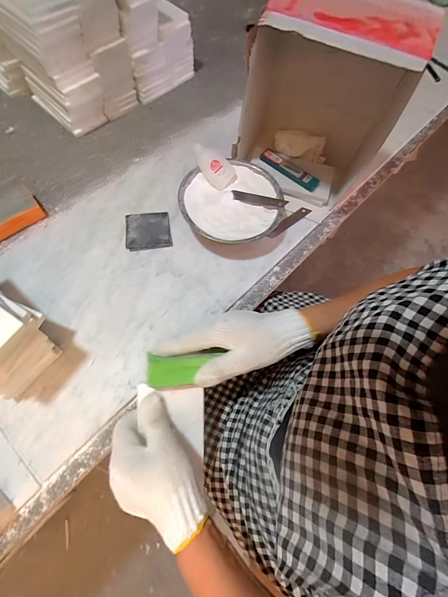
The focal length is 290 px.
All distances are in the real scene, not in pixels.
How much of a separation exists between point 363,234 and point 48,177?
4.599 ft

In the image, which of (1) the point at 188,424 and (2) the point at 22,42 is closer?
(1) the point at 188,424

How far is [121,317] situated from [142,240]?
5.14 inches

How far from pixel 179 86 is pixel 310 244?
47.5 centimetres

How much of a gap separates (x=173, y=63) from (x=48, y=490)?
0.777 m

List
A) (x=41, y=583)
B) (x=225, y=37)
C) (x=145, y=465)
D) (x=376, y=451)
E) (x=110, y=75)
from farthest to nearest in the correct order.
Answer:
(x=41, y=583) > (x=225, y=37) > (x=110, y=75) > (x=145, y=465) > (x=376, y=451)

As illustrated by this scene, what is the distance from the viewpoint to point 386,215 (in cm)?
153.7

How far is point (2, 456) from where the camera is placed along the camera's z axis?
34.3 centimetres

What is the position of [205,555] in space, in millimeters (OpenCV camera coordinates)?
(-17, 228, 260)

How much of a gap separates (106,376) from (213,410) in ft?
0.531

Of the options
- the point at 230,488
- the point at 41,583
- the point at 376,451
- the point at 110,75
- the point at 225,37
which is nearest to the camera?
the point at 376,451

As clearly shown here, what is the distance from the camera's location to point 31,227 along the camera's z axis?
1.532 ft

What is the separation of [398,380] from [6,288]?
0.491 m

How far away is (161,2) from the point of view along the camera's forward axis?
51.5cm

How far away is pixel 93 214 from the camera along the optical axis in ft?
1.562

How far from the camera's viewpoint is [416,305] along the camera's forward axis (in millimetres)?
205

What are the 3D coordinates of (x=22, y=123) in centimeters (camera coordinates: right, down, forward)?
(-40.6, -35.3, 55.1)

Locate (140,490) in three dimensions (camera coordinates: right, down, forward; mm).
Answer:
(-79, 180, 271)

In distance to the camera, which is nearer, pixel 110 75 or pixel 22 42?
pixel 22 42

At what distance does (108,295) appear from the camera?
0.428 metres

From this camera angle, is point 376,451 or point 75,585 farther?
point 75,585

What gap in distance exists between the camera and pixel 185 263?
0.455 meters

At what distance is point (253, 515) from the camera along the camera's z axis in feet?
1.142
